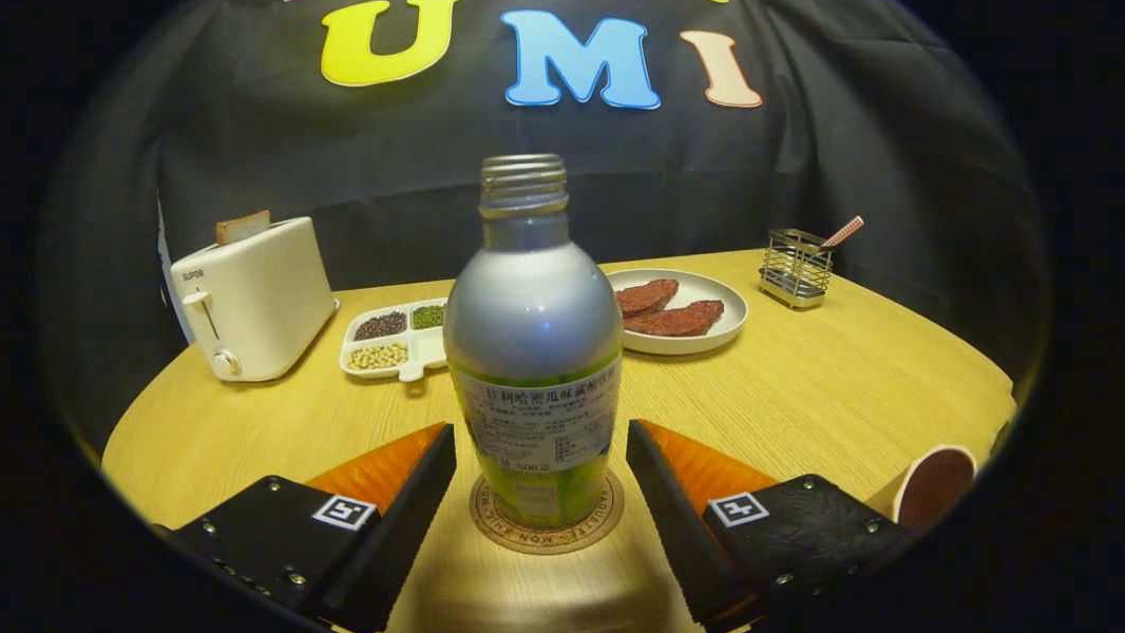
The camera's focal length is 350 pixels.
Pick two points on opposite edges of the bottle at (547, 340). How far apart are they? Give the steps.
Real span ≈ 5.2 cm
Endpoints: (444, 340), (621, 340)
Apparent span = 621 - 444 = 177 px
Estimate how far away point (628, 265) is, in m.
0.533
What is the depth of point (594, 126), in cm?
57.9
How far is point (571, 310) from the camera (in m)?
0.092
